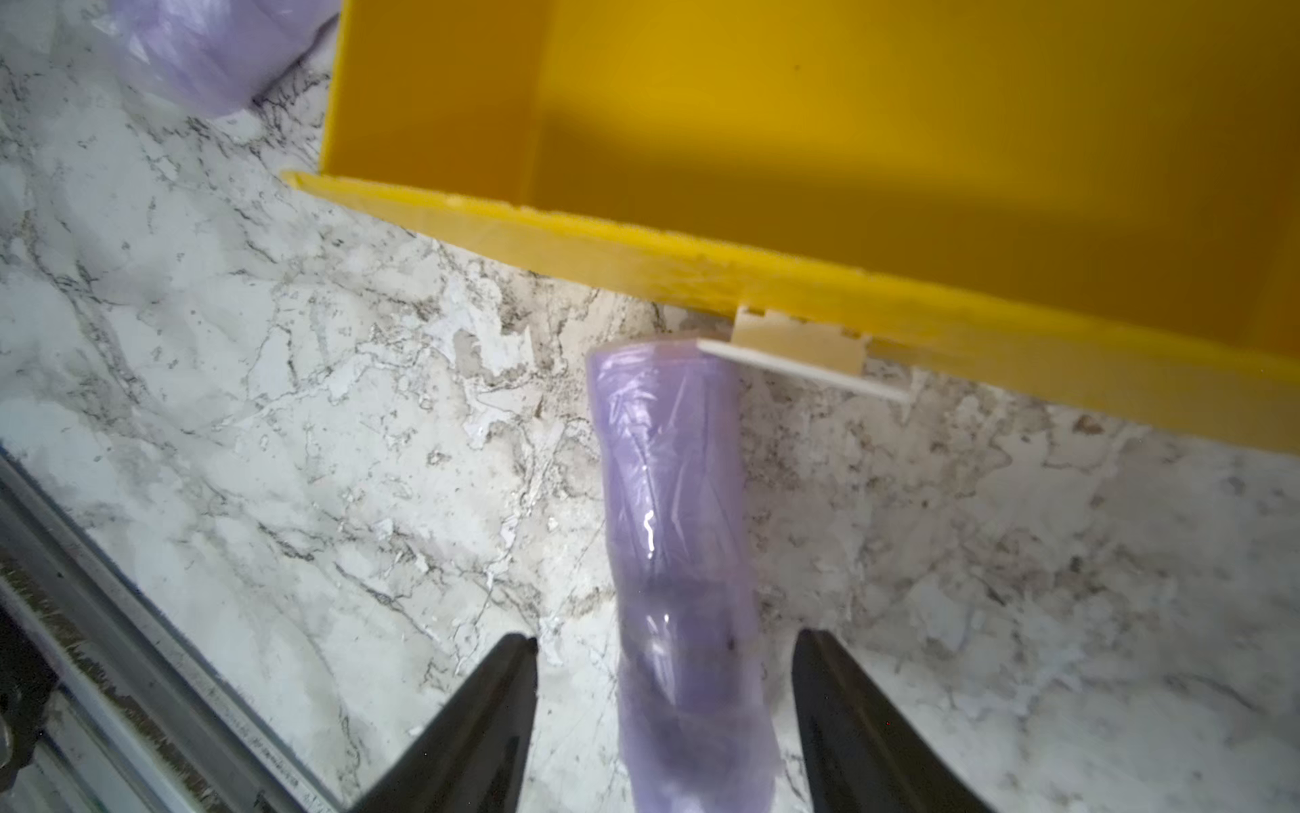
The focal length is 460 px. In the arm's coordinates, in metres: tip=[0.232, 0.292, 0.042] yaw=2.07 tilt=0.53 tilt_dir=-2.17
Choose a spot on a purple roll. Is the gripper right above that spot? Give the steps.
Purple roll: pixel (697, 738)
Where the gripper would land: (662, 648)
Error right in the image ≈ 0.008 m
Error up in the image ≈ -0.017 m
Image right, in the arm's axes = (cos(yaw), sin(yaw)) = (cos(2.07), sin(2.07)) = (-0.479, 0.878)
Image up, in the arm's axes = (-sin(yaw), cos(yaw)) = (-0.878, -0.479)
Move = error right * image right + error up * image up = 0.008 * (-0.479, 0.878) + (-0.017) * (-0.878, -0.479) = (0.011, 0.015) m
Goal = tip + move = (0.232, 0.292) + (0.011, 0.015) = (0.243, 0.307) m
Length of the move = sqrt(0.011^2 + 0.015^2) = 0.019 m
Lined up (within 0.02 m)? 0.019 < 0.02, so yes
